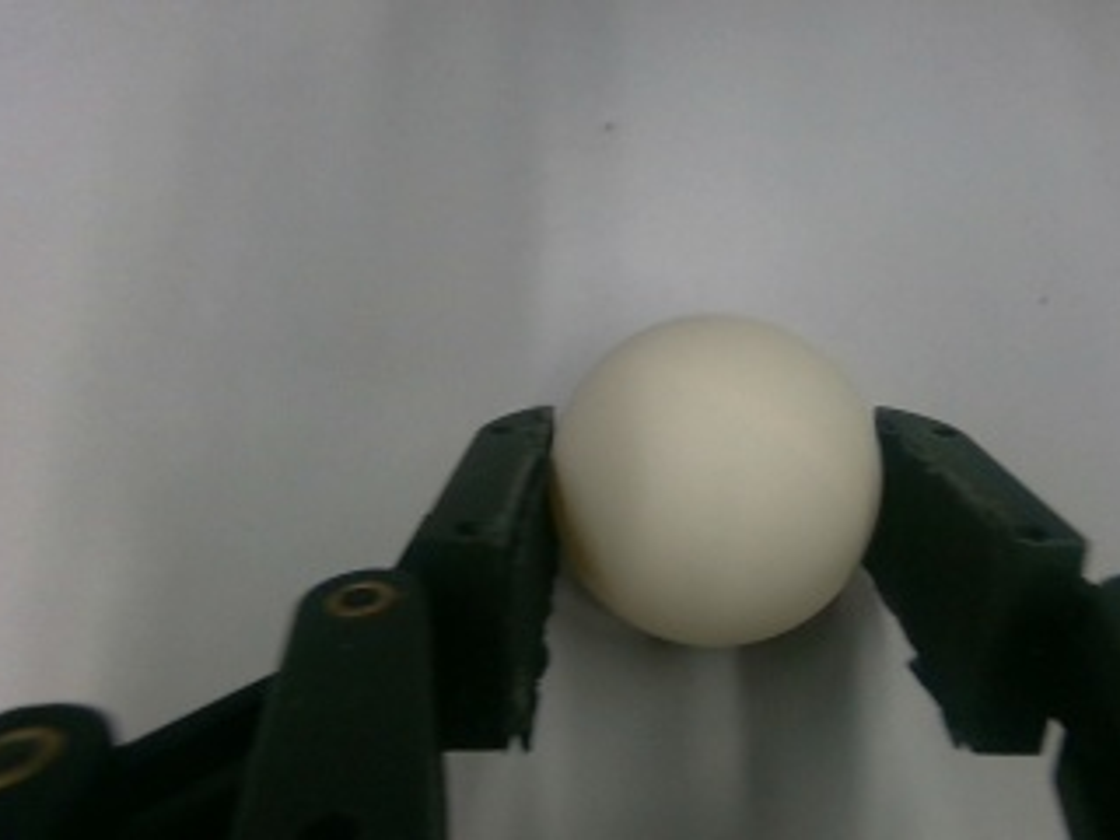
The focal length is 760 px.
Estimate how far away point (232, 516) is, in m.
0.11
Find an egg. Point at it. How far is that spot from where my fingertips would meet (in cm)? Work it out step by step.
Where the fingertips would meet: at (716, 463), depth ≈ 11.2 cm
Egg: at (715, 446), depth ≈ 7.8 cm
Forward = object depth − fingertip depth = 7.8 − 11.2 = -3.4 cm
Right of the fingertips ≈ -0.3 cm
Down from the fingertips ≈ -0.4 cm
Distance = √(forward² + right² + down²) = √((-3.4)² + (-0.3)² + (-0.4)²) = 3.4 cm
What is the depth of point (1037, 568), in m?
0.07
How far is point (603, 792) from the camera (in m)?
0.10
